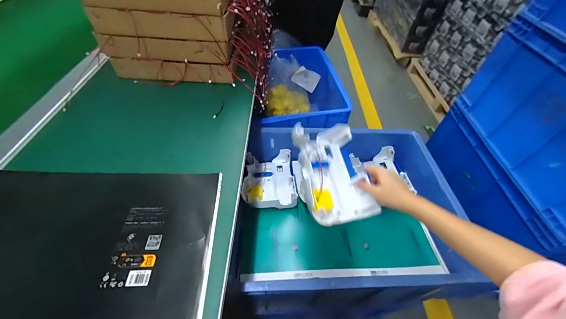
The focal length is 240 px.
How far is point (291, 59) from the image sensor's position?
92.9 cm

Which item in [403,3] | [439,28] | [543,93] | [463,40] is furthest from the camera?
[403,3]

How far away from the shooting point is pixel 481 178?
0.74m

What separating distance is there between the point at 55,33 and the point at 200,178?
1006mm

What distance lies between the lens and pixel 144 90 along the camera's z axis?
0.51m

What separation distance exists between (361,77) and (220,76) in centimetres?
165.3

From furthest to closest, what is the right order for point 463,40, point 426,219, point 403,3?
point 403,3
point 463,40
point 426,219

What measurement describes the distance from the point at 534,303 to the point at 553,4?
2.205 ft

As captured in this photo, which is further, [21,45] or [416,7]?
[416,7]

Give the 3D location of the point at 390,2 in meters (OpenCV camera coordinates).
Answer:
(0.985, -1.437, 2.221)

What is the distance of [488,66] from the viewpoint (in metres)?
0.73

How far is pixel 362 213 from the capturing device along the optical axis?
0.45 metres

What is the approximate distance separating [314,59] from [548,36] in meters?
0.64

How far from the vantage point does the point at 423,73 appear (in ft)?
6.04

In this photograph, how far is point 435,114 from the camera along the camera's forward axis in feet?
5.64

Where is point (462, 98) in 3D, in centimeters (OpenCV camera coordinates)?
(60.9, -20.8, 82.3)

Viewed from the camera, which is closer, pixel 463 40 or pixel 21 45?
pixel 21 45

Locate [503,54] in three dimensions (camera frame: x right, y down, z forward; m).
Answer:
(0.623, -0.295, 0.682)

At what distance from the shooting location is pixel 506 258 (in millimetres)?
314

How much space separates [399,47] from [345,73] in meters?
0.60

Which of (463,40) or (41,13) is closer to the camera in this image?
(41,13)

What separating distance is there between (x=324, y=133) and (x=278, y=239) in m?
0.30

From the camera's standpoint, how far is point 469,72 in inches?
55.66
